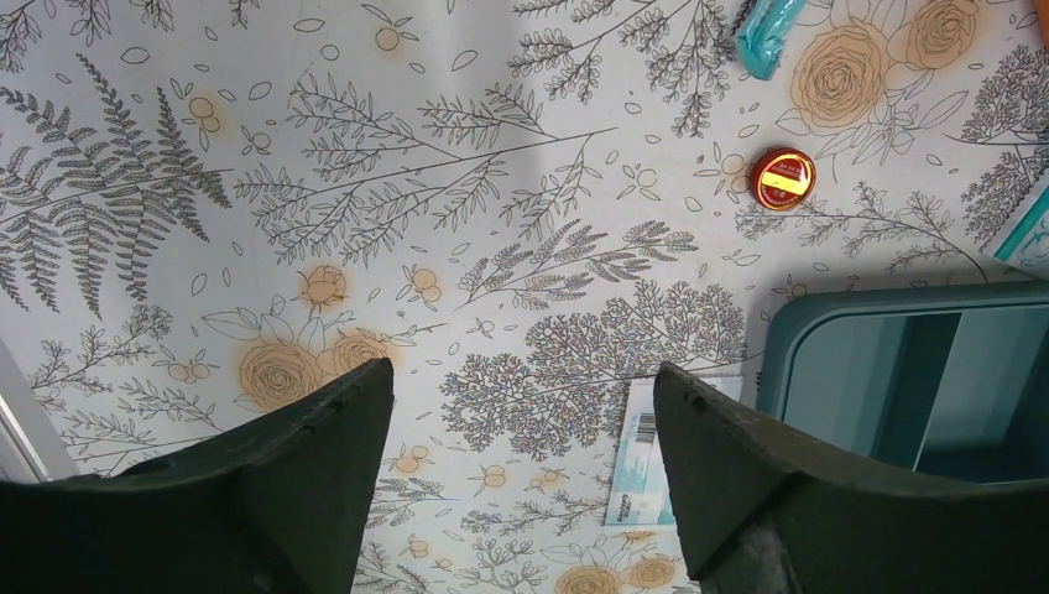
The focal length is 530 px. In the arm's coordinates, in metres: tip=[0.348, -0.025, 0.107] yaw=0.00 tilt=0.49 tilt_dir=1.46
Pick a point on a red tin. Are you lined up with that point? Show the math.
Red tin: pixel (783, 180)
Where the gripper would land: (509, 264)
Gap right in the image ≈ 0.114 m
Gap up in the image ≈ 0.038 m
Image right, in the arm's axes = (cos(yaw), sin(yaw)) = (cos(0.00), sin(0.00)) = (1.000, 0.000)
Image up, in the arm's axes = (-sin(yaw), cos(yaw)) = (0.000, 1.000)
Move = gap right × image right + gap up × image up = 0.114 × (1.000, 0.000) + 0.038 × (0.000, 1.000) = (0.114, 0.038) m
Goal = tip + move = (0.348, -0.025) + (0.114, 0.038) = (0.462, 0.013) m
Length of the move = √(0.114² + 0.038²) = 0.120 m
Lined up (within 0.02 m)? 0.120 ≥ 0.02, so no
